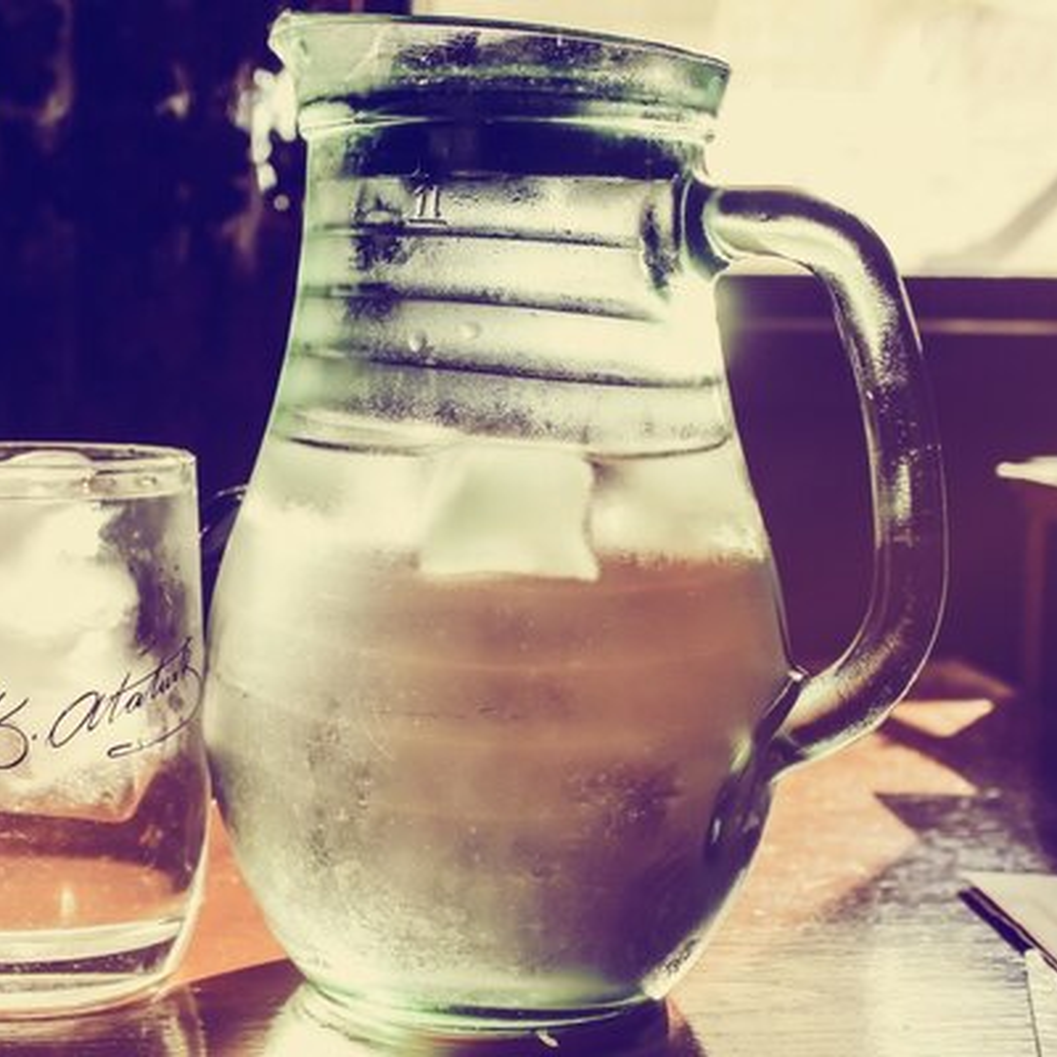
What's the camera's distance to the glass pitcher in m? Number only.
0.458
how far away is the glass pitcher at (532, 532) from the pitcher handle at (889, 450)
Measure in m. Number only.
0.080
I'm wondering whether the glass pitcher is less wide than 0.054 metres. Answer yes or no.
No
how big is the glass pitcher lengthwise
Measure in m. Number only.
0.192
